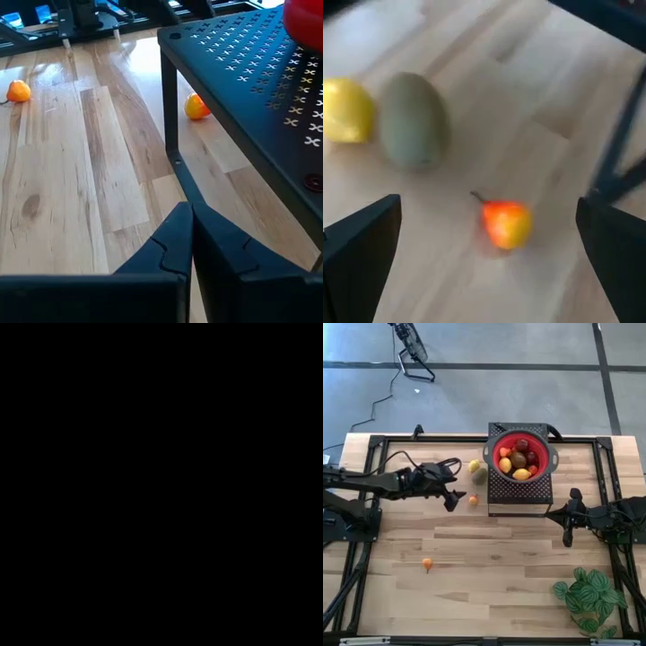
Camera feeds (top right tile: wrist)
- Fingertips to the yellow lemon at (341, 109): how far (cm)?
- about 13.5 cm
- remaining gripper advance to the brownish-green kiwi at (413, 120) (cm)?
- about 8.8 cm
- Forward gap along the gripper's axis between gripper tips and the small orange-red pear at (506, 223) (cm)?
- about 6.3 cm
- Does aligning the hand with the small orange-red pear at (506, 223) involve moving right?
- yes
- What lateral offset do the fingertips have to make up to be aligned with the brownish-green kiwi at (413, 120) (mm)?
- 43 mm left
